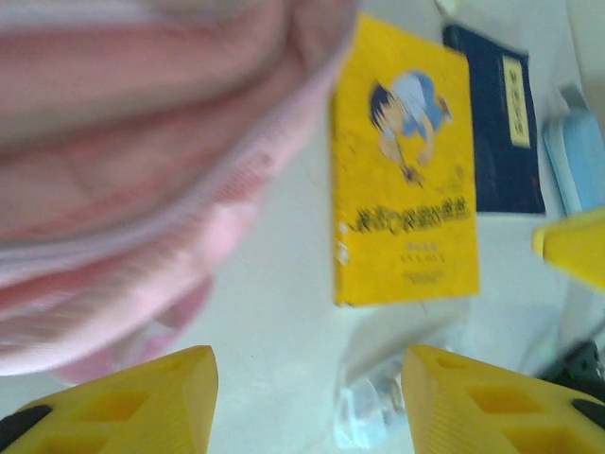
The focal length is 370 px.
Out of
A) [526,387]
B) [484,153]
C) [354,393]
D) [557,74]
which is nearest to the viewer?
[526,387]

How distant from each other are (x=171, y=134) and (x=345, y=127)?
0.138 metres

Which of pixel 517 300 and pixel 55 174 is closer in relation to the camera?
pixel 55 174

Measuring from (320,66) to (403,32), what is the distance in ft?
0.558

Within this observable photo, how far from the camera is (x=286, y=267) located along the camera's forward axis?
231 millimetres

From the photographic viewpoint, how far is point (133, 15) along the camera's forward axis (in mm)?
136

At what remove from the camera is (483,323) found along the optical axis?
13.33 inches

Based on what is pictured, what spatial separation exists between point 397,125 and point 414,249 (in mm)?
94

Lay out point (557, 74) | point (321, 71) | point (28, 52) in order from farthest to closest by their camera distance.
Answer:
1. point (557, 74)
2. point (321, 71)
3. point (28, 52)

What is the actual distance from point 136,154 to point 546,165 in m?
0.470

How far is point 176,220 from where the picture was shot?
0.125 metres

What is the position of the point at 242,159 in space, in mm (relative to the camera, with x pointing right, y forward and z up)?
(-23, 140, 25)

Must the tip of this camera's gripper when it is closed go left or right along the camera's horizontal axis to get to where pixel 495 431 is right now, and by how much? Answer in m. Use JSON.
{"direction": "right", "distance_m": 0.028}

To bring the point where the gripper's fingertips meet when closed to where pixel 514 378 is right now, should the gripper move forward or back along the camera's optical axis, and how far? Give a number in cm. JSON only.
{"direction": "back", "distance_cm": 2.2}

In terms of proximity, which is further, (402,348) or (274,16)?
(402,348)

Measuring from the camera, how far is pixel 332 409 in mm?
238

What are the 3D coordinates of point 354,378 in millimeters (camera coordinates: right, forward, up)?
(34, 250, -103)

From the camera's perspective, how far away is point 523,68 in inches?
16.07

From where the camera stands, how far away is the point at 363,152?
0.853 ft

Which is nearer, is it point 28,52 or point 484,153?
point 28,52

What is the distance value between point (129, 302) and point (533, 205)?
40.0cm

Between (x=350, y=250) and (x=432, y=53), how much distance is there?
0.637ft

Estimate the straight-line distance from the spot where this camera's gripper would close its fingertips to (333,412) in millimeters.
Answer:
169

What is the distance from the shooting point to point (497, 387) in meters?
0.071

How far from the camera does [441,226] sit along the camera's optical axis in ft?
0.968

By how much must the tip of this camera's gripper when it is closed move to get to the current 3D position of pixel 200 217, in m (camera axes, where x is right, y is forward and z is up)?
(-0.039, 0.042, 0.038)

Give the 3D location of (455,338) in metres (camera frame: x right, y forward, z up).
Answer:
(0.129, 0.315, -0.095)
